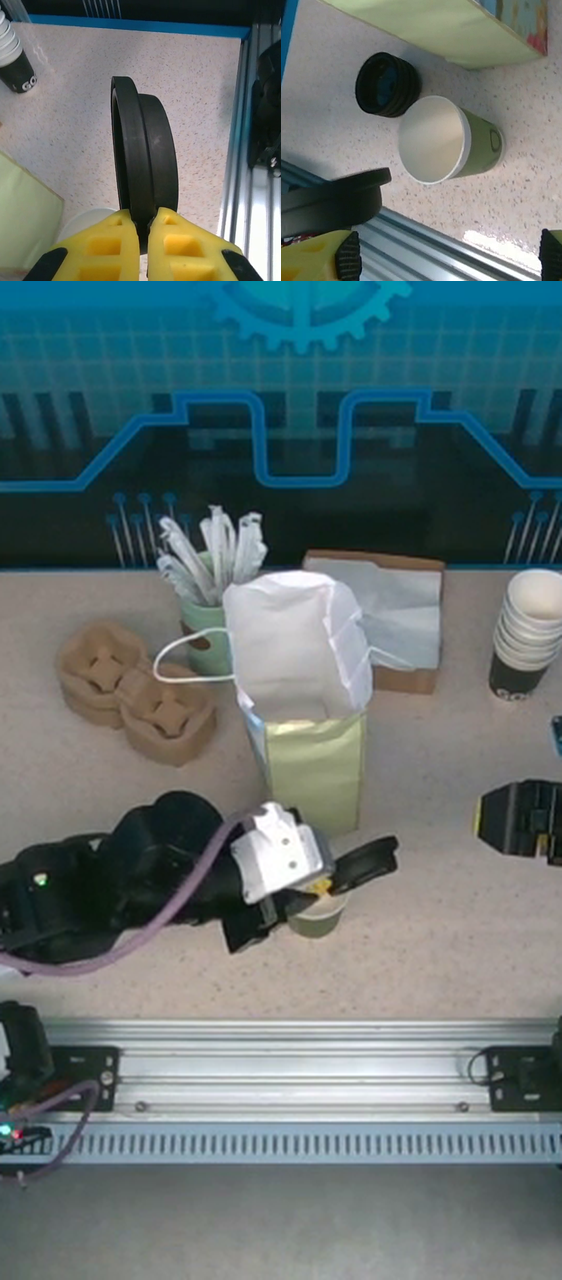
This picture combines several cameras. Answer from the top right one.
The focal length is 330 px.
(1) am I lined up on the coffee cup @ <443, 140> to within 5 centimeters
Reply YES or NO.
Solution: NO
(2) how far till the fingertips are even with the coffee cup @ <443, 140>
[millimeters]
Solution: around 286 millimeters
